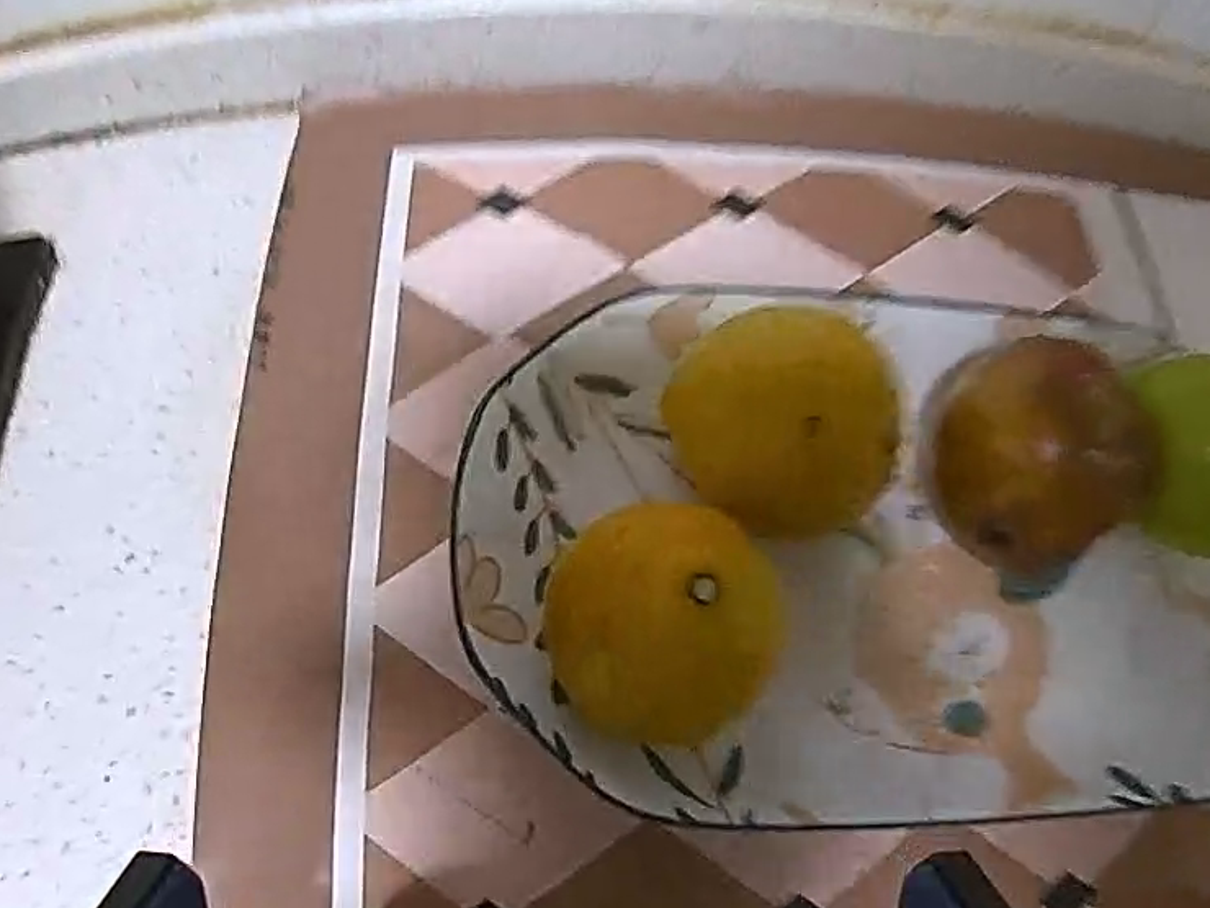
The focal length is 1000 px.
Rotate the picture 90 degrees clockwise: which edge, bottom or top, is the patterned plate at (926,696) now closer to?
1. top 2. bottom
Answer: 2.
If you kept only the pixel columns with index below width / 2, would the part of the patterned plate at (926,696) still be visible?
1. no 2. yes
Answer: 1.
